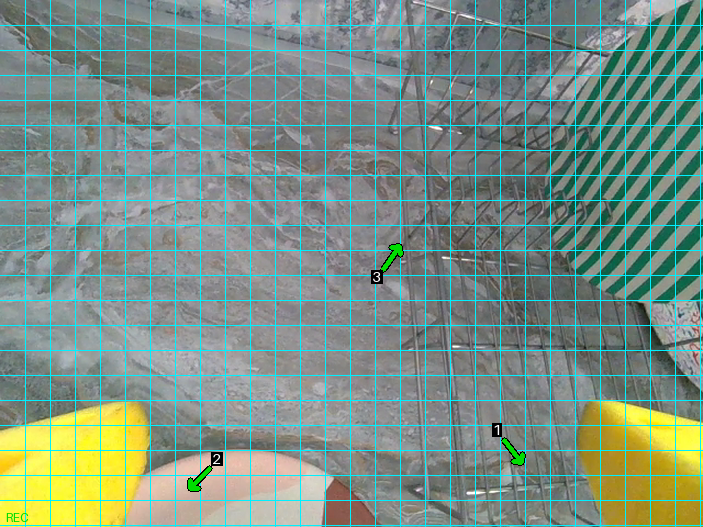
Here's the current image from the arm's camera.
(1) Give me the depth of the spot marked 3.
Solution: 40.9cm
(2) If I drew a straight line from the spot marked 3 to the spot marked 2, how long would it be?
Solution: 25.6cm
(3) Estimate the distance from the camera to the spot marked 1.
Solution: 36.8cm
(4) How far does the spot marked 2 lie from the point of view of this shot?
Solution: 28.3cm
